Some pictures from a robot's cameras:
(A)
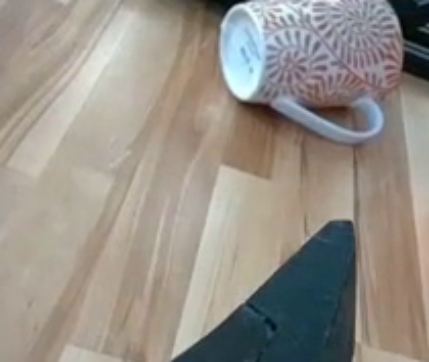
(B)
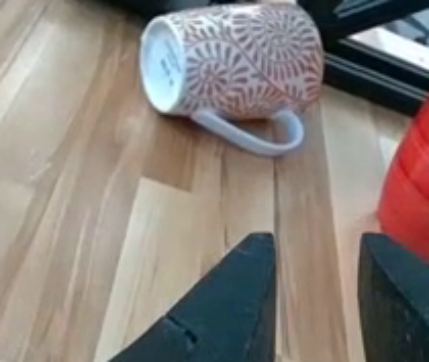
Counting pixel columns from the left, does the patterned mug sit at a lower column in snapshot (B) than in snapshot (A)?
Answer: Yes
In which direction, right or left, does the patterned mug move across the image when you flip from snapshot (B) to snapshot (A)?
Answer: Right
